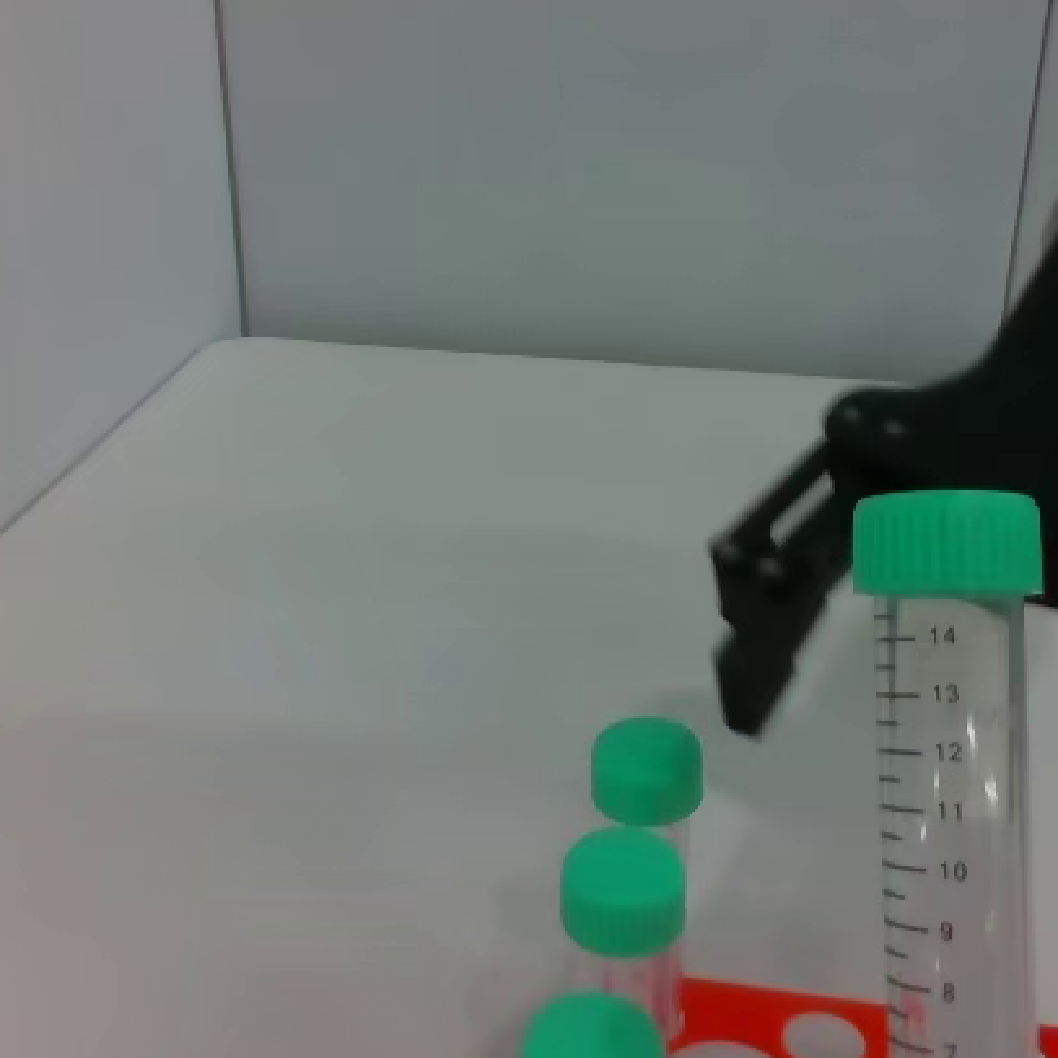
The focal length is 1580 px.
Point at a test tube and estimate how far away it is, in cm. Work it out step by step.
Position in the image: (621, 875)
Opposite edges: (566, 932), (680, 932)
Apparent size = 680 - 566 = 114 px
Actual size: about 1.9 cm
Distance from the camera = focal length * actual size / apparent size = 1580 * 1.9 / 114 = 26.3 cm
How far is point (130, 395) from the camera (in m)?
0.704
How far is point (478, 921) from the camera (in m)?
0.420
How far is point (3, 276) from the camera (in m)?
0.586
